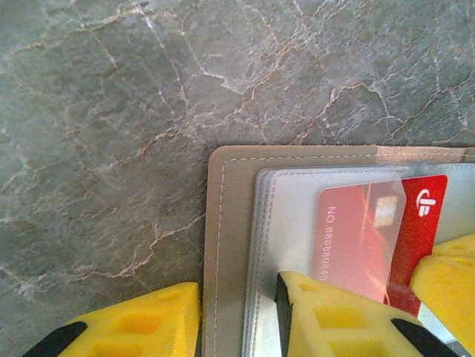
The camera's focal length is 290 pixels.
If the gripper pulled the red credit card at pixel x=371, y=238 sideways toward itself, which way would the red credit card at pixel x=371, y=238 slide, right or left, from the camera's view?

Left.

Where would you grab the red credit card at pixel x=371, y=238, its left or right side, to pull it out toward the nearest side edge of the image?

Right.

